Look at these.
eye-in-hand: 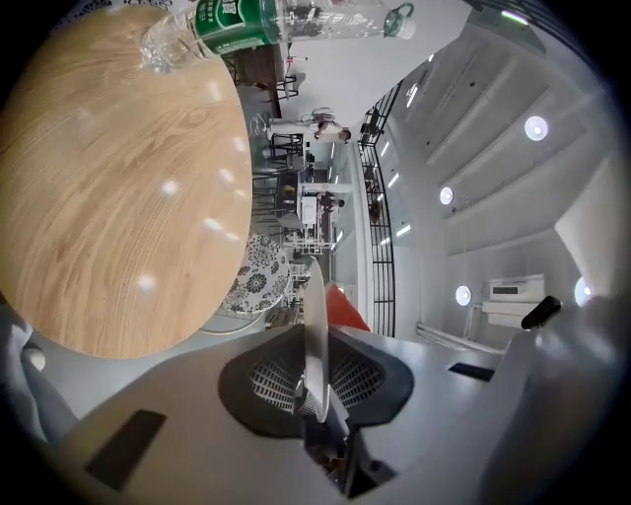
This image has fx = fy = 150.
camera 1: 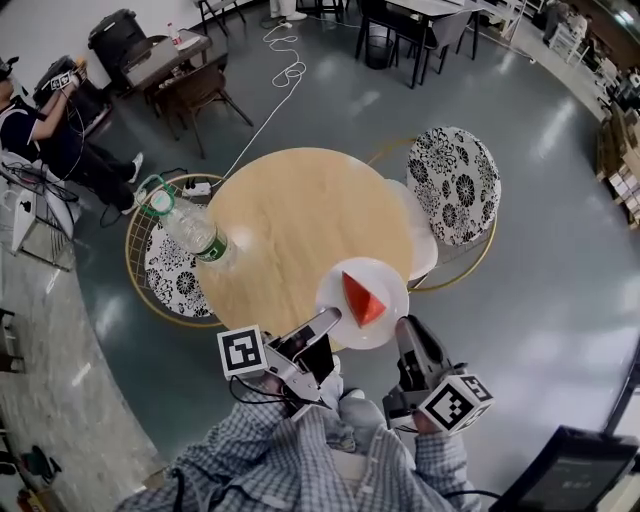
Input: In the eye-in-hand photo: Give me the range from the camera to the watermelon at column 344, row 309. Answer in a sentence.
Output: The image puts the watermelon at column 344, row 309 at a depth of 0.13 m.
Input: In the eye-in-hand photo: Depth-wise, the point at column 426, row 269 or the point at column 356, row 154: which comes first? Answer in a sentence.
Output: Of the two, the point at column 426, row 269 and the point at column 356, row 154, the one nearest the camera is the point at column 426, row 269.
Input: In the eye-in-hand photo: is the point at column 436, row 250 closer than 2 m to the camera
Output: no
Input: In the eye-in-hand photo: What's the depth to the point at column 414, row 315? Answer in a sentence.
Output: The camera's distance to the point at column 414, row 315 comes out to 4.17 m.
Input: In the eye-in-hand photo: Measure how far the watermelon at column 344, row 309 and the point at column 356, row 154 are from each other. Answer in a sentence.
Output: The distance from the watermelon at column 344, row 309 to the point at column 356, row 154 is 6.09 m.
